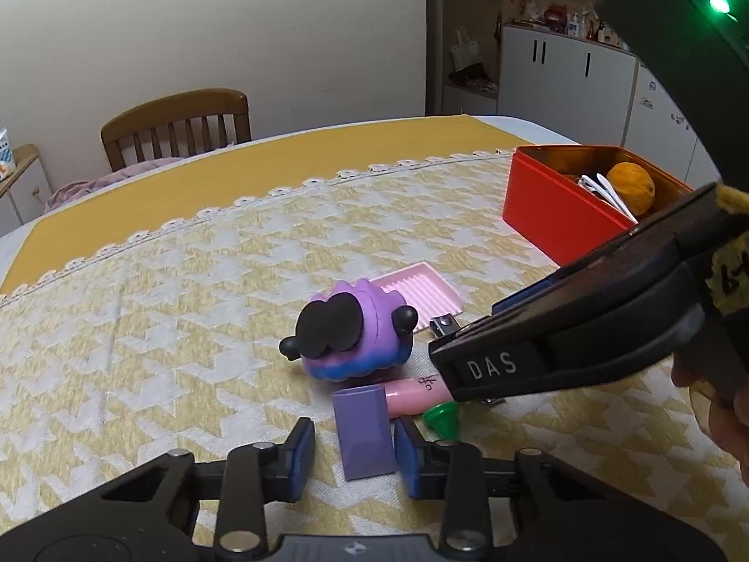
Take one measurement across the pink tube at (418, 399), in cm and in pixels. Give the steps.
True size ≈ 1.6 cm
Endpoints: (414, 378), (422, 413)
Size in the image = sqrt((422 - 414)^2 + (413 - 378)^2) = 36 px
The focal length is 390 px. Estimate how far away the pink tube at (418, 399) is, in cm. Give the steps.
Distance = focal length * true size / size in the image = 390 * 1.6 / 36 = 17.3 cm
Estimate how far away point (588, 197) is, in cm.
20.9
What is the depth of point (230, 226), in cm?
30.7
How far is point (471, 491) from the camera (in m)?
0.08
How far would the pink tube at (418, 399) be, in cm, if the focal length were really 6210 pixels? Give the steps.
Distance = focal length * true size / size in the image = 6210 * 1.6 / 36 = 276.0 cm
